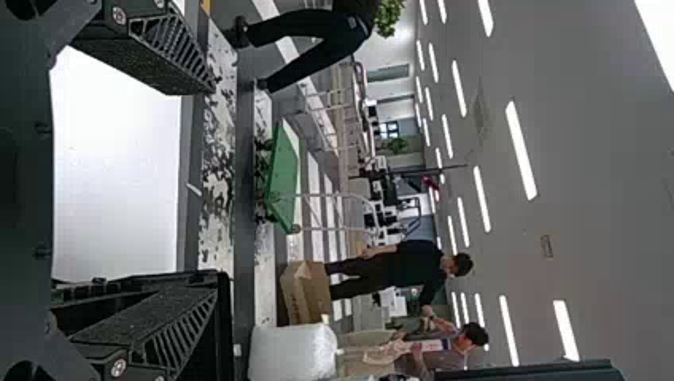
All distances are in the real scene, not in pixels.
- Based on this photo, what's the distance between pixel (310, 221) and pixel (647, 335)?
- About 11 ft
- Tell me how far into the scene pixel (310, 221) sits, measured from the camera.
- About 14 ft
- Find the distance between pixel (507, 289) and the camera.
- About 19 ft
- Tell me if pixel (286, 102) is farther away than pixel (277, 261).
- Yes
